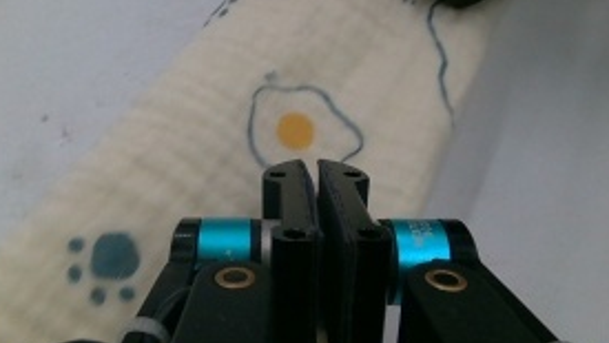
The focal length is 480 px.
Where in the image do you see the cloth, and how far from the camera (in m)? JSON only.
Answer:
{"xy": [238, 136], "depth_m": 0.113}

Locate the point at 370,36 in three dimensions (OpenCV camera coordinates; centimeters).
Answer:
(1.9, -4.0, 14.6)

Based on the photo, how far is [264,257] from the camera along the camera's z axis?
8.0 cm

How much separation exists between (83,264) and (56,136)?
5.9cm

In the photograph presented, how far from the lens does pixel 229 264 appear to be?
72mm

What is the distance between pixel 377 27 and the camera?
149 mm

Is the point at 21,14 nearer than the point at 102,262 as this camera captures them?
No

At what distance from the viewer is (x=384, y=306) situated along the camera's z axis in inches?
3.01

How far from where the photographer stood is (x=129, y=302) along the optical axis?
0.295 ft

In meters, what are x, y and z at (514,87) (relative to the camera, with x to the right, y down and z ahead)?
(0.070, -0.028, 0.167)

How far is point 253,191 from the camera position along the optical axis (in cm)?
10.6

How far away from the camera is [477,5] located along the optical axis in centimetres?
16.3

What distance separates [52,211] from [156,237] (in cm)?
2.4

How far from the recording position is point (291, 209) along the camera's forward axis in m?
0.084

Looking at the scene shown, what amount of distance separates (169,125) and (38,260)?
0.040 metres

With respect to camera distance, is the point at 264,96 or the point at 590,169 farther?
the point at 590,169

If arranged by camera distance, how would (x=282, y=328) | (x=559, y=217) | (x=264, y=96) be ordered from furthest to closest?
(x=559, y=217)
(x=264, y=96)
(x=282, y=328)

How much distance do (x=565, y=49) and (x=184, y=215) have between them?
153mm
